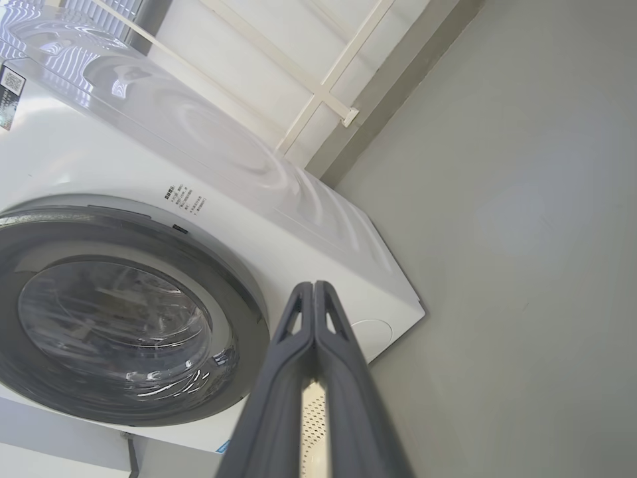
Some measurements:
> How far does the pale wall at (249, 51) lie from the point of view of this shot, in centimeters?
About 99.5 cm.
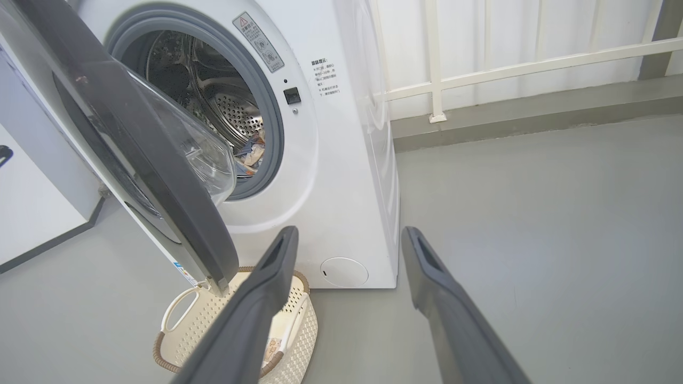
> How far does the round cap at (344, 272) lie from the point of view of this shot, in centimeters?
About 55.5 cm.
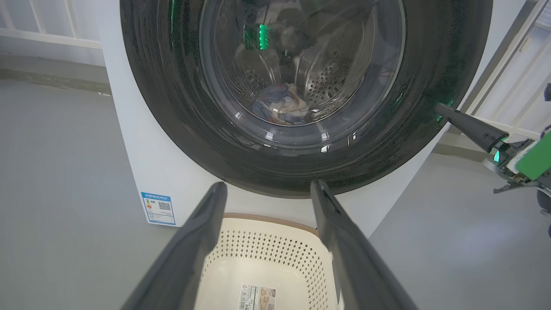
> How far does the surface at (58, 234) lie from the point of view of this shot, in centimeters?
About 46.9 cm.
